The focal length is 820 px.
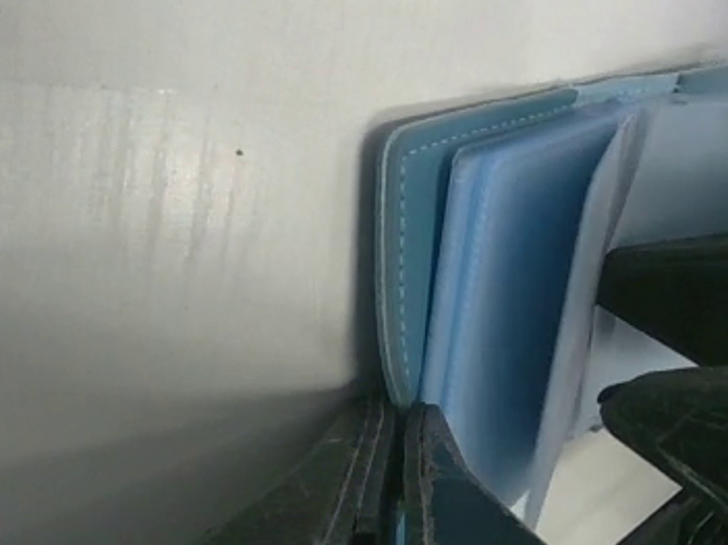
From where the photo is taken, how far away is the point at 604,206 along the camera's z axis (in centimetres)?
17.3

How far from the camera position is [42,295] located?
0.308 feet

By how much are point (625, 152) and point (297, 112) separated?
0.292ft

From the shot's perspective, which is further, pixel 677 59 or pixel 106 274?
pixel 677 59

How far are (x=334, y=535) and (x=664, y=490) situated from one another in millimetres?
316

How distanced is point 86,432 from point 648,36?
0.147 meters

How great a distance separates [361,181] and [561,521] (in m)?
0.177

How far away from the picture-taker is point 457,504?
0.298ft

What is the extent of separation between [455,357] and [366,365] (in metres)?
0.016

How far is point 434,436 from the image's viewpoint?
0.118 meters

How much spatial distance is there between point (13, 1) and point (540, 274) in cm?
10.9

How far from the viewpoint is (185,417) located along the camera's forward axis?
11.6 centimetres

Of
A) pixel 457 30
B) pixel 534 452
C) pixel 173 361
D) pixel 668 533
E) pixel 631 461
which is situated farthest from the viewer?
pixel 668 533

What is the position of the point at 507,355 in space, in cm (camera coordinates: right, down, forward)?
(2.9, 1.6, 16.1)

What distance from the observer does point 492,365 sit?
6.22 inches

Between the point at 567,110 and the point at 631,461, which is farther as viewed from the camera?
the point at 631,461

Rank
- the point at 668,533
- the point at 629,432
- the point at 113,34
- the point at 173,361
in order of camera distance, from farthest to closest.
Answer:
the point at 668,533 → the point at 629,432 → the point at 173,361 → the point at 113,34

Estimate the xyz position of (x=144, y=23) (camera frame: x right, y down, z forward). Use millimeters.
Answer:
(-24, -27, 92)

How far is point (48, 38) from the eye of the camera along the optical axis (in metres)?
0.085

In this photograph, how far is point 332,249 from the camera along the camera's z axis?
128mm

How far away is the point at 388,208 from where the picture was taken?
0.126 metres

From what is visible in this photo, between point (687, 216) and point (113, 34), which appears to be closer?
point (113, 34)

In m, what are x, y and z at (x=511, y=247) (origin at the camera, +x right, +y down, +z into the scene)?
(0.027, -0.005, 0.148)
